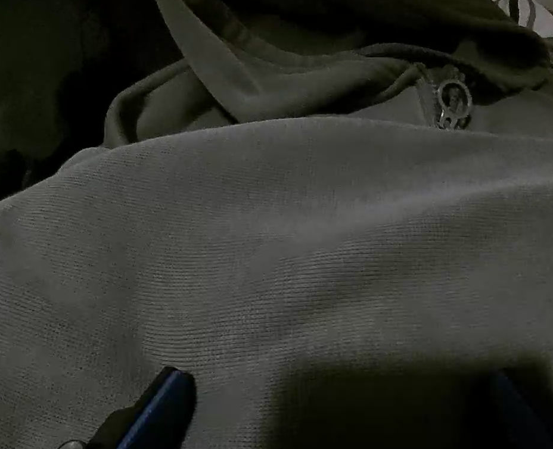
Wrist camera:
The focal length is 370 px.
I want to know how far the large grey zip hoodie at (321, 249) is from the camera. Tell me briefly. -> Maybe 11.7cm.
